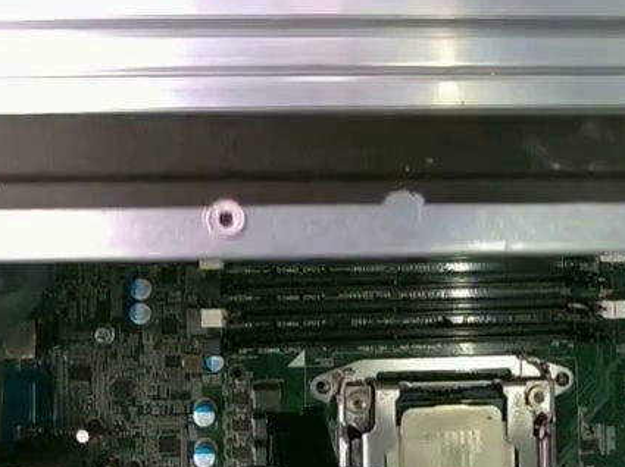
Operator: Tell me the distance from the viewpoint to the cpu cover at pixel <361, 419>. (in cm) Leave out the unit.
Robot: 22.3
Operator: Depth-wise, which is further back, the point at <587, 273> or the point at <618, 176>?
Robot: point at <587, 273>
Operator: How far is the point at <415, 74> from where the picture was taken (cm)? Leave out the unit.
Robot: 26.0
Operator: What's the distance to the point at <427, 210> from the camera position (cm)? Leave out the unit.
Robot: 7.7
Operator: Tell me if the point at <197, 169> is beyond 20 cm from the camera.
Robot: No.
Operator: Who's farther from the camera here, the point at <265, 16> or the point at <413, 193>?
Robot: point at <265, 16>
